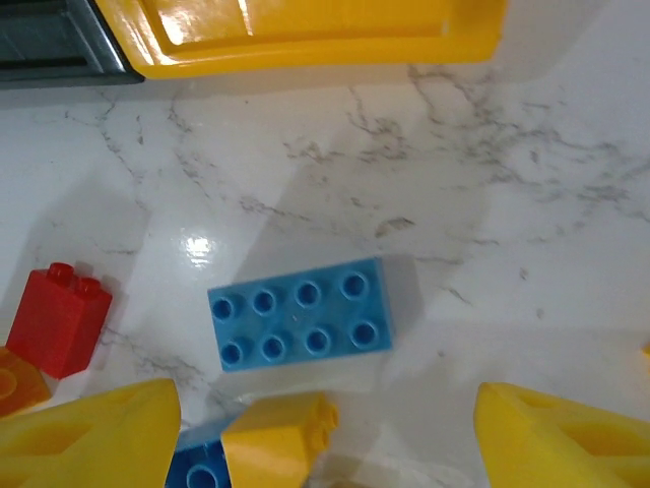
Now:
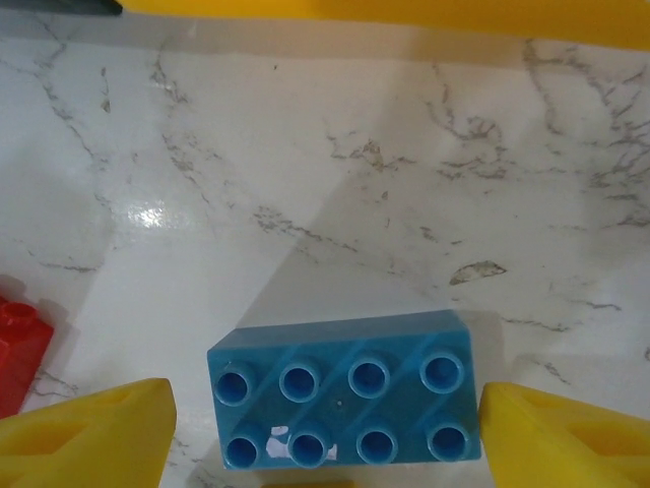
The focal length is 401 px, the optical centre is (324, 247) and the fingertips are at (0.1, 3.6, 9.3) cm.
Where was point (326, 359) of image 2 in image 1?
[283, 287]
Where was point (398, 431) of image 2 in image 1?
[332, 330]
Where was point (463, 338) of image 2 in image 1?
[371, 263]
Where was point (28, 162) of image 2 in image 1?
[93, 183]
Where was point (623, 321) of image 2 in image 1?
[501, 252]
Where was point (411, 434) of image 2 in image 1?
[341, 332]
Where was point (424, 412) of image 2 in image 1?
[347, 316]
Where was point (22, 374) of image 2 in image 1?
[93, 327]
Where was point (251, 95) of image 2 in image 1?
[232, 122]
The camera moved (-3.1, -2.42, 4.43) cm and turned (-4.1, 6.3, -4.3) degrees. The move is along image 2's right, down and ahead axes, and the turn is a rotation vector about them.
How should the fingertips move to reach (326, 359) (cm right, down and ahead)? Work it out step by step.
Same point in image 1: (283, 287)
Lens distortion: small
With the camera's turn undone = (283, 287) rotated by (4.1, -6.3, 4.3) degrees = (236, 254)
Shift in y = 254 − 359 = -105 px
Pixels from centre = 254 − 247 = 7 px
Depth = (focal length × move down − pixels from centre × move ahead) ÷ shift = (401 × (-2.42) − 7 × 4.43) ÷ (-105) = (-970.42 − 31.01) ÷ (-105) = -1001.43 ÷ (-105) = 9.5 cm
Right of the camera = (x − centre x) × depth ÷ focal length = (326 − 324) × 9.5 ÷ 401 = 0.0 cm
Down from the camera = (y − centre y) × depth ÷ focal length = (359 − 247) × 9.5 ÷ 401 = 2.7 cm
From the fingertips = (right, down, depth) − fingertips = (0.0, 2.7, 9.5) − (0.1, 3.6, 9.3) = (-0.1, -0.9, 0.2) cm
Would closing now pinch that exact spot? maybe
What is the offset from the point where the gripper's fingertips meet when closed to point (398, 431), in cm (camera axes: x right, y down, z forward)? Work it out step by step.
Same point in image 1: (332, 330)
Lens distortion: small
With the camera's turn undone = (332, 330) rotated by (4.1, -6.3, 4.3) degrees = (283, 299)
Shift in y = 299 − 431 = -132 px
Pixels from centre = 299 − 247 = 52 px
Depth = (focal length × move down − pixels from centre × move ahead) ÷ shift = (401 × (-2.42) − 52 × 4.43) ÷ (-132) = (-970.42 − 230.36) ÷ (-132) = -1200.78 ÷ (-132) = 9.1 cm
Right of the camera = (x − centre x) × depth ÷ focal length = (398 − 324) × 9.1 ÷ 401 = 1.7 cm
Down from the camera = (y − centre y) × depth ÷ focal length = (431 − 247) × 9.1 ÷ 401 = 4.2 cm
From the fingertips = (right, down, depth) − fingertips = (1.7, 4.2, 9.1) − (0.1, 3.6, 9.3) = (1.6, 0.6, -0.2) cm
Would closing now pinch that exact spot? yes
